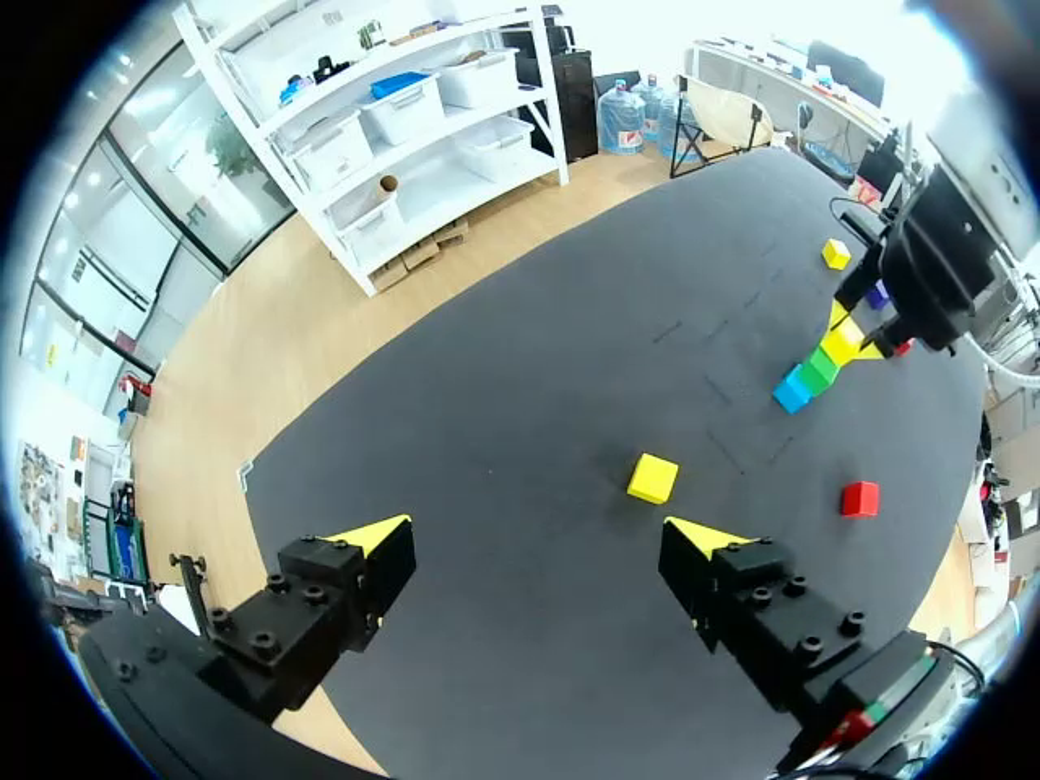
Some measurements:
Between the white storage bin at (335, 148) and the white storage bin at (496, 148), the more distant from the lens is the white storage bin at (496, 148).
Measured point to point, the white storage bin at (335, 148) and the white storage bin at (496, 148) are 692mm apart.
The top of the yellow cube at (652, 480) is 29mm above the work surface.
